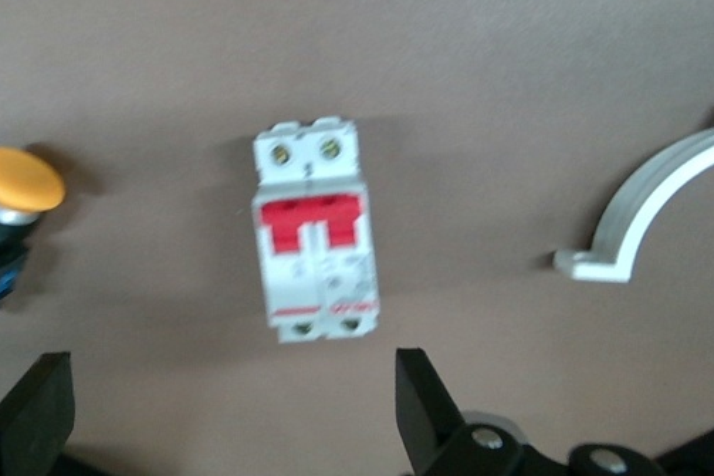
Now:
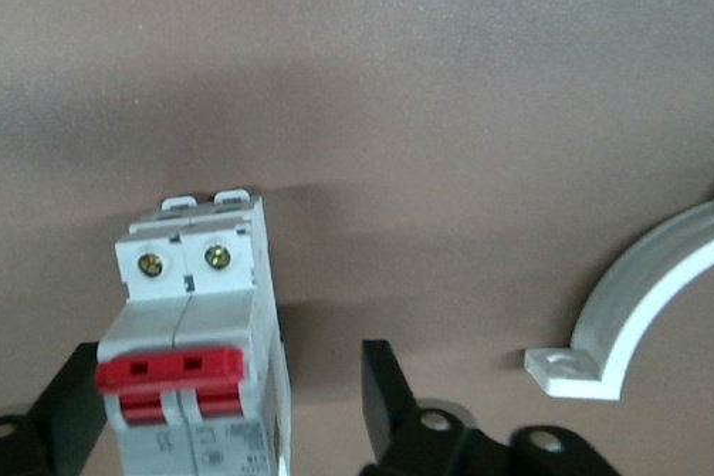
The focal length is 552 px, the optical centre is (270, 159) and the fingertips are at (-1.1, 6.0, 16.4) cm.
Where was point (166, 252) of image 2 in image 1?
[293, 145]
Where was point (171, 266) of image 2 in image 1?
[296, 156]
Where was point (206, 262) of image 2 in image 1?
[322, 153]
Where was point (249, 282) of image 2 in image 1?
[353, 168]
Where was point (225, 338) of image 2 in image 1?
[347, 190]
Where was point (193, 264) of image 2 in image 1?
[312, 155]
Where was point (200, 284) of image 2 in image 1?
[317, 170]
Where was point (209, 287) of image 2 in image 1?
[323, 172]
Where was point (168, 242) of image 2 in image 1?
[294, 138]
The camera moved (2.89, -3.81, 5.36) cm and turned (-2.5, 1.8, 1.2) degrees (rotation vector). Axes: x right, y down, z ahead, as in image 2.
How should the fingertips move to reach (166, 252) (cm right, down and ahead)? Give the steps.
Match in image 1: (293, 145)
Lens distortion: small
Corrected for the turn = (293, 145) rotated by (2.5, -1.8, -1.2) degrees = (275, 121)
Disparity in y = 121 − 252 = -131 px
Pixels from centre = 121 − 159 = -38 px
Depth = (focal length × move down − pixels from centre × move ahead) ÷ disparity = (552 × (-3.81) − (-38) × 5.36) ÷ (-131) = (-2103.12 − (-203.68)) ÷ (-131) = -1899.44 ÷ (-131) = 14.5 cm
Right of the camera = (x − centre x) × depth ÷ focal length = (166 − 270) × 14.5 ÷ 552 = -2.7 cm
Down from the camera = (y − centre y) × depth ÷ focal length = (252 − 159) × 14.5 ÷ 552 = 2.4 cm
Offset = (right, down, depth) − fingertips = (-2.7, 2.4, 14.5) − (-1.1, 6.0, 16.4) = (-1.6, -3.6, -1.9) cm
Is that point where the fingertips would close? no
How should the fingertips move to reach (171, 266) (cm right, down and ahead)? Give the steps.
Match in image 1: (296, 156)
Lens distortion: small
Corrected for the turn = (296, 156) rotated by (2.5, -1.8, -1.2) degrees = (278, 132)
Disparity in y = 132 − 266 = -134 px
Pixels from centre = 132 − 159 = -27 px
Depth = (focal length × move down − pixels from centre × move ahead) ÷ disparity = (552 × (-3.81) − (-27) × 5.36) ÷ (-134) = (-2103.12 − (-144.72)) ÷ (-134) = -1958.4 ÷ (-134) = 14.6 cm
Right of the camera = (x − centre x) × depth ÷ focal length = (171 − 270) × 14.6 ÷ 552 = -2.6 cm
Down from the camera = (y − centre y) × depth ÷ focal length = (266 − 159) × 14.6 ÷ 552 = 2.8 cm
Offset = (right, down, depth) − fingertips = (-2.6, 2.8, 14.6) − (-1.1, 6.0, 16.4) = (-1.5, -3.2, -1.8) cm
Is that point where the fingertips would close? no
